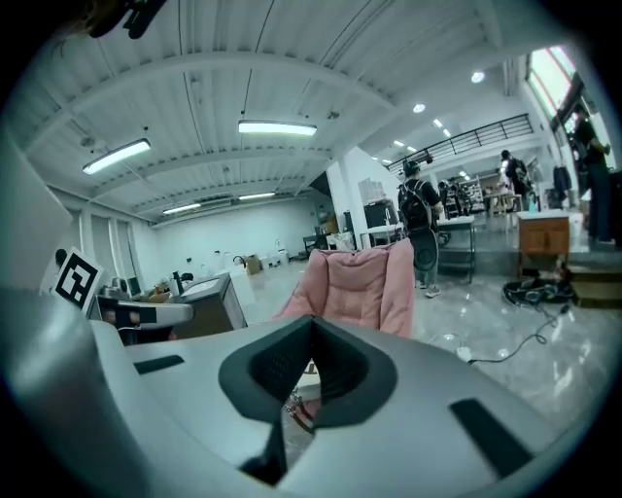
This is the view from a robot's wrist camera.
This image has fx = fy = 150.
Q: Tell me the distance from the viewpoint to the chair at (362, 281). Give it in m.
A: approximately 0.727 meters
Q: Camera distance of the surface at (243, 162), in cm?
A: approximately 286.4 centimeters
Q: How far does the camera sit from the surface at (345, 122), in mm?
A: approximately 2201 millimeters
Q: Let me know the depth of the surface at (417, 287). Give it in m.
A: approximately 1.619 meters
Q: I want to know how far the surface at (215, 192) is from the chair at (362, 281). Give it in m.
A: approximately 4.455 meters
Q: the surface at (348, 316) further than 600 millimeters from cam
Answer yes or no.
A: yes
